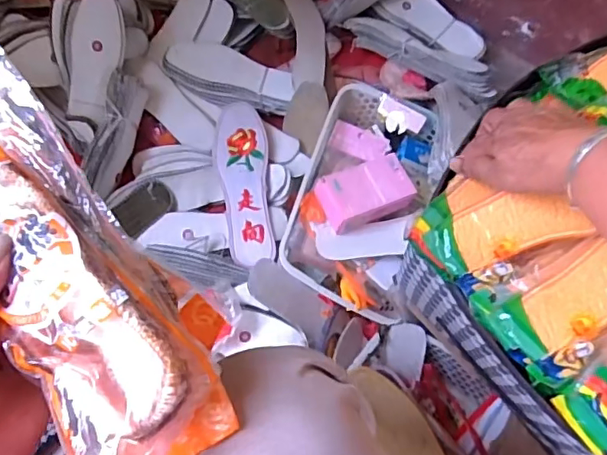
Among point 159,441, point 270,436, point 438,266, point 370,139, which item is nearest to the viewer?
point 159,441

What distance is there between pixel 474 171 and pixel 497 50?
56.5 centimetres

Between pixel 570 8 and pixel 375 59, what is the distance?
28.3 centimetres

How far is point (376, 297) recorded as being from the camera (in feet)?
2.275

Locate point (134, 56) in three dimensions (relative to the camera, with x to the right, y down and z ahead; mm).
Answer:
(-261, -264, 804)

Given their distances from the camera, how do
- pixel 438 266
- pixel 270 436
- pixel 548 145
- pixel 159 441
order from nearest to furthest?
pixel 159 441
pixel 270 436
pixel 548 145
pixel 438 266

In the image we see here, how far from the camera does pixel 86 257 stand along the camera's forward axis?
10.02 inches

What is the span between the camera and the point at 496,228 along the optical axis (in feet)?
1.499

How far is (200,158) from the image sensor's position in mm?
798

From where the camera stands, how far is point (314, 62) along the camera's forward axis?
82.1 centimetres

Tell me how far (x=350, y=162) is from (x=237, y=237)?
0.633 ft

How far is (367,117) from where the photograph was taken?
0.797 metres

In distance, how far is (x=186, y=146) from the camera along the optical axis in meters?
0.806

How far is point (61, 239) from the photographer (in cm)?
25.3

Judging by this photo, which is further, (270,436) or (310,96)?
(310,96)

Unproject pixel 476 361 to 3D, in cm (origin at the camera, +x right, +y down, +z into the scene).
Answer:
(16.7, 13.0, 54.0)

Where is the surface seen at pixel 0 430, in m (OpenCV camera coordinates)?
(-0.149, 0.100, 0.252)

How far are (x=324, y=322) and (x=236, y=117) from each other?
12.93 inches

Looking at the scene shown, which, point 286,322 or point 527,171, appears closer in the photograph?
point 527,171

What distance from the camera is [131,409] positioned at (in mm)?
236

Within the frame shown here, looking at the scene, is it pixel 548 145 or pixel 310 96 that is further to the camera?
pixel 310 96

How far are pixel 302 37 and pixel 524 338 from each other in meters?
0.571

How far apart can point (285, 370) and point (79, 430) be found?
0.376 ft
